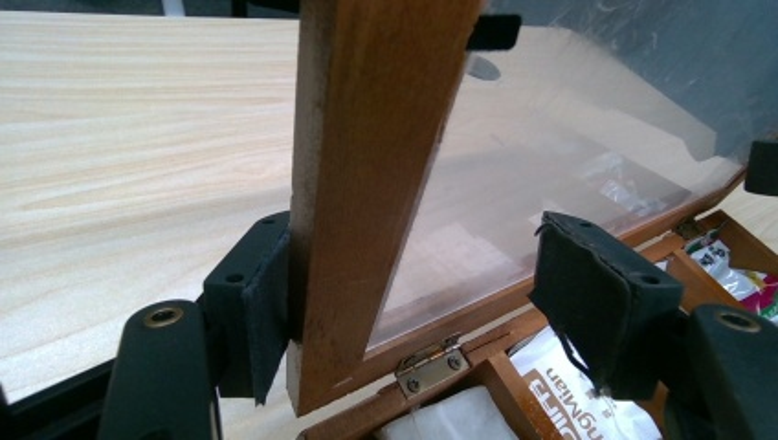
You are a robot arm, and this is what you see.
[request] how wide the brass hinge at pixel 439,362 is?
[reply] roughly 0.4 inches
[request] What depth does the camera see the brass hinge at pixel 439,362 at?
[reply] roughly 5.0 inches
